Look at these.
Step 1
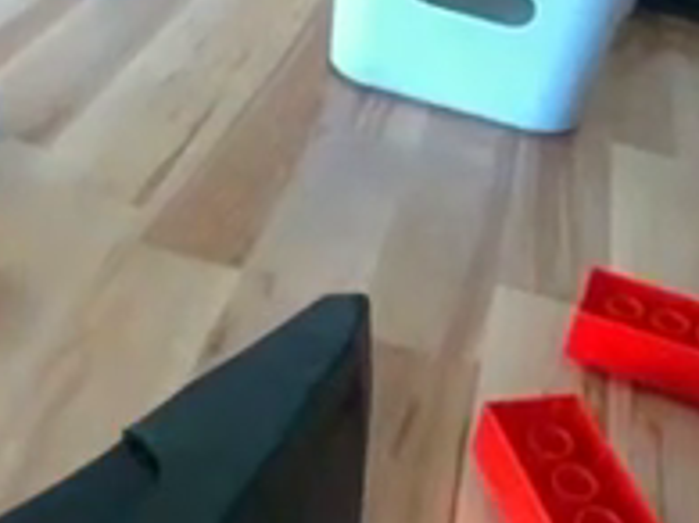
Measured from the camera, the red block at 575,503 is 31.4 cm away.
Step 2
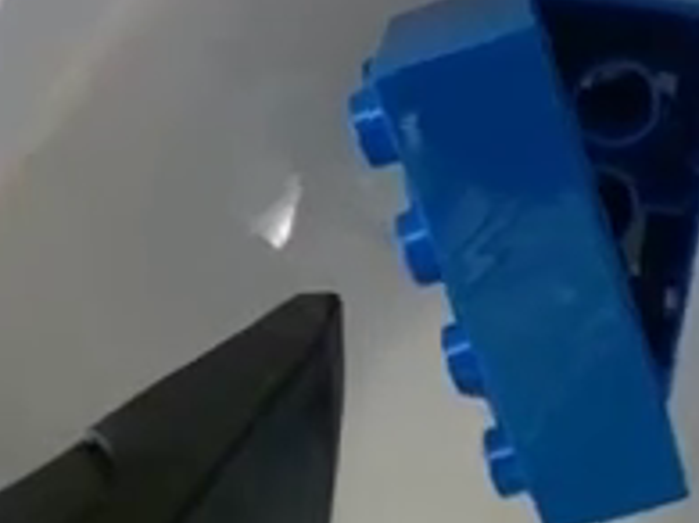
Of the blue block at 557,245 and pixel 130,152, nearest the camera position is the blue block at 557,245.
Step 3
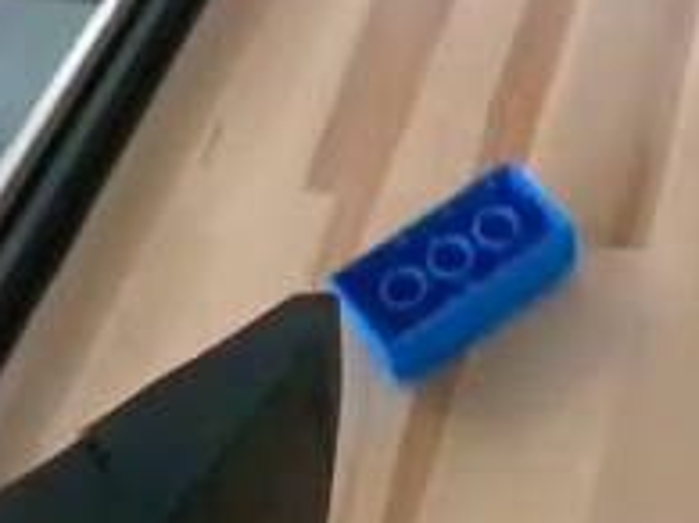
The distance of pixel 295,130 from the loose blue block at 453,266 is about 9.2 cm.
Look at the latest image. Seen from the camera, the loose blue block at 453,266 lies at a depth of 33.6 cm.
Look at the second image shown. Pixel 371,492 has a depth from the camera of 21.8 cm.
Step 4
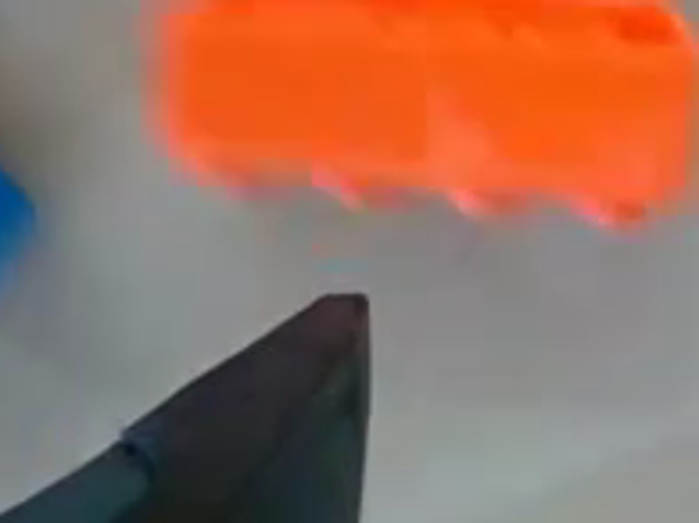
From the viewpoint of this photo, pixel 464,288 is 17.7 cm away.
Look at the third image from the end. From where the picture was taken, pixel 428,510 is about 21.8 cm away.
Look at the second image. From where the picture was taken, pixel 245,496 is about 8.0 cm away.
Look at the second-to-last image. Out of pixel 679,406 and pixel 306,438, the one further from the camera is pixel 679,406.
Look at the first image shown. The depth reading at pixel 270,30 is 58.1 cm.
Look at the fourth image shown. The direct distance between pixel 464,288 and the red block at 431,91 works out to 5.2 cm.
